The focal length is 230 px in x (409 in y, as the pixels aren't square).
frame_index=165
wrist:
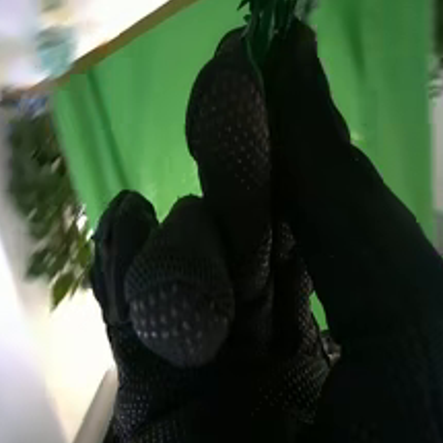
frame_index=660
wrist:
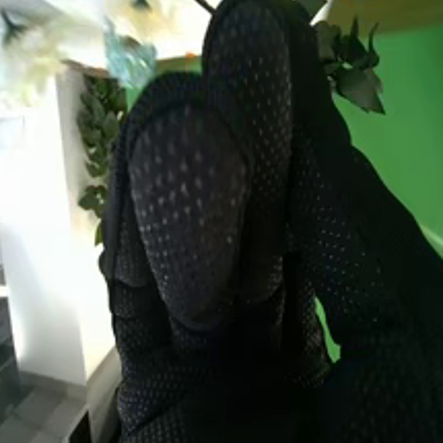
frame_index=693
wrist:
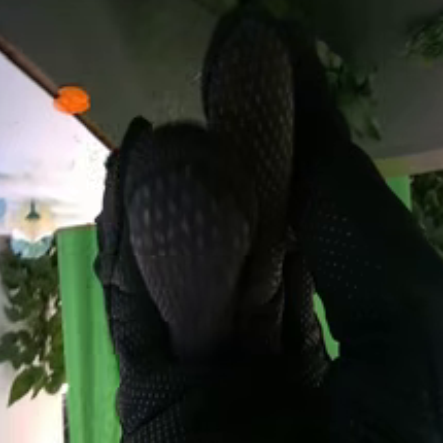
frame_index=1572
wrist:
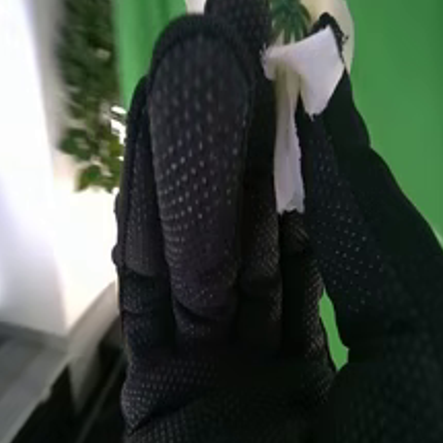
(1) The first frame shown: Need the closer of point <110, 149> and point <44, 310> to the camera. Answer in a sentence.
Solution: That's point <110, 149>.
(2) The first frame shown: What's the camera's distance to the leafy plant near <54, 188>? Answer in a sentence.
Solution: It's 2.58 metres away.
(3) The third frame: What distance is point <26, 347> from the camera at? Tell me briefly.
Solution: 2.50 metres, roughly.
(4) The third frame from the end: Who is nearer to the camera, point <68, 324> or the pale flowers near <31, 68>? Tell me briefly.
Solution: The pale flowers near <31, 68>, I think.
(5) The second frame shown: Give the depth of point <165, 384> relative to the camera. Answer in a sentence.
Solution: It's 0.07 metres away.
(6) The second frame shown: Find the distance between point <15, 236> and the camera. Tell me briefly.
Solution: Close to 2.75 metres.
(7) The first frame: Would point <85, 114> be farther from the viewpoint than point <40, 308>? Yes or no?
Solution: no
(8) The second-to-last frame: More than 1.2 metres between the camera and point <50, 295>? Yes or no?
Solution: yes
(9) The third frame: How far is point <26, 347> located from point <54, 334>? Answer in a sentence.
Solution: I get 0.26 metres.
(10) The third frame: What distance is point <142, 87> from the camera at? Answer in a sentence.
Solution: I'd estimate 0.13 metres.
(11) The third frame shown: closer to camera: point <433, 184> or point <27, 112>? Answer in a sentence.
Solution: The nearer one is point <27, 112>.
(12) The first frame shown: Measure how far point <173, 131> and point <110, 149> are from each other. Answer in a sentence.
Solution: I get 0.38 metres.
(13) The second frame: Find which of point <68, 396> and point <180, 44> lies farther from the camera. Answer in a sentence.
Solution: My answer is point <68, 396>.
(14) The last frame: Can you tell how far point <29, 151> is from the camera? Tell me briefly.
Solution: 2.42 metres or so.
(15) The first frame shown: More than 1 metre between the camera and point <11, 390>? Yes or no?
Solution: yes
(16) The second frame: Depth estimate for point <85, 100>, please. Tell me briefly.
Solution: Maybe 2.71 metres.
